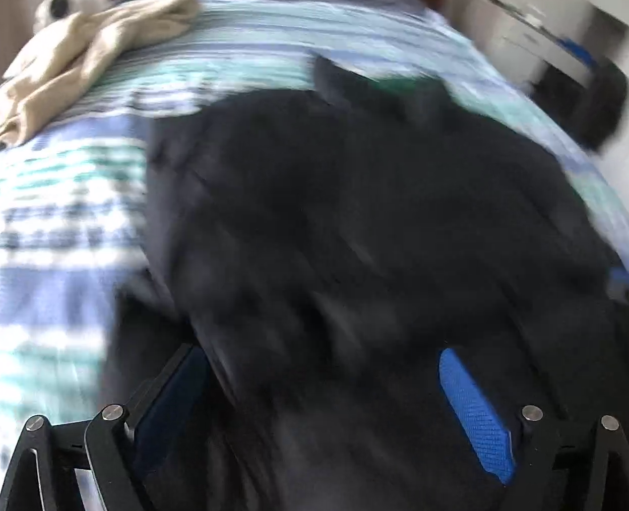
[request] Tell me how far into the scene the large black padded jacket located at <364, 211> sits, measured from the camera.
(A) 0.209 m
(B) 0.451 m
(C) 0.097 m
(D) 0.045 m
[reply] (A) 0.209 m
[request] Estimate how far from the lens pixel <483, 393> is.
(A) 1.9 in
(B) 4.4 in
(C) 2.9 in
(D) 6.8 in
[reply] (C) 2.9 in
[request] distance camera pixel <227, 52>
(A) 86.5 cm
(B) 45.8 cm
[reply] (B) 45.8 cm
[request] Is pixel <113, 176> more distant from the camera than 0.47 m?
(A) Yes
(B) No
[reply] (B) No
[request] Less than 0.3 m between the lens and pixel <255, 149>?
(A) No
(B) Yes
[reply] (B) Yes
